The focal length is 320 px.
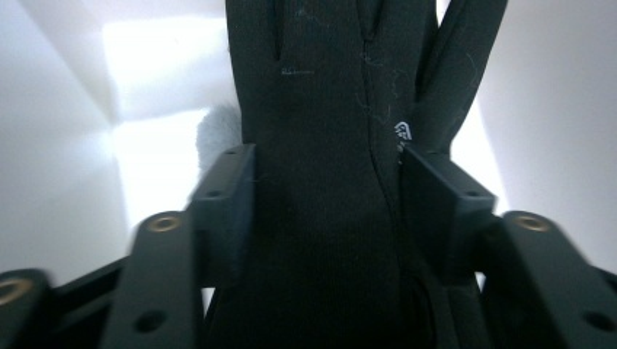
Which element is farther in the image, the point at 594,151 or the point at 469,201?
the point at 594,151

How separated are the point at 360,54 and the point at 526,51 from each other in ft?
0.597

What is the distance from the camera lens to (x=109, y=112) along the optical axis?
16.9 centimetres

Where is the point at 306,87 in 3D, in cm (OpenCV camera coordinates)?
(-0.1, -2.7, 9.7)

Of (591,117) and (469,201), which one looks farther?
(591,117)

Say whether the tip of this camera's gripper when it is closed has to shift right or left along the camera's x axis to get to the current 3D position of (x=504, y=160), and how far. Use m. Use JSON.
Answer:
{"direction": "right", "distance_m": 0.112}

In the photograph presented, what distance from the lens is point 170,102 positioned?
0.176m

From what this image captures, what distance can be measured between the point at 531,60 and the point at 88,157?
27.9 centimetres

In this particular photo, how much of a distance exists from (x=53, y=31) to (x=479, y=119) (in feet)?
0.829

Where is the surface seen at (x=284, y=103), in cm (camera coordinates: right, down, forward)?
(-0.8, -2.2, 9.9)

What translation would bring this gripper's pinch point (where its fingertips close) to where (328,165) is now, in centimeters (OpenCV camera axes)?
(-0.4, -0.5, -1.7)

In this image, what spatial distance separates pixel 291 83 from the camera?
0.098 m

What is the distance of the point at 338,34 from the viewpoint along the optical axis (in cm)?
9.6

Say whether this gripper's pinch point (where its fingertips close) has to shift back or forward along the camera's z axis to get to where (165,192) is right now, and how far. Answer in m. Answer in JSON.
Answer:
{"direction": "forward", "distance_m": 0.055}

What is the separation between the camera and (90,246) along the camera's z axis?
155 mm

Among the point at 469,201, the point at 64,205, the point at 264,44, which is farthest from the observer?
the point at 64,205

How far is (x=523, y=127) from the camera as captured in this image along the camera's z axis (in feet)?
0.664

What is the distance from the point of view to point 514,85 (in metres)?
0.207

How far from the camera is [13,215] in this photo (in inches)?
6.02

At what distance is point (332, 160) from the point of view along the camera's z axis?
9.4cm

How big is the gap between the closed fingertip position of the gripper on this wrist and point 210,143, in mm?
91

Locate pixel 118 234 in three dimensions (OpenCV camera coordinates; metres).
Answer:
(-0.096, 0.030, 0.159)

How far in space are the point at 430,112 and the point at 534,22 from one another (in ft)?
0.598

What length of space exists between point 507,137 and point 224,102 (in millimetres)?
176

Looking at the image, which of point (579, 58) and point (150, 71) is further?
point (579, 58)

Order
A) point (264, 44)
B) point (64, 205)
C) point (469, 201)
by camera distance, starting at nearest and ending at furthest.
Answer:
point (469, 201) → point (264, 44) → point (64, 205)

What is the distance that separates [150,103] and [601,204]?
0.281 m
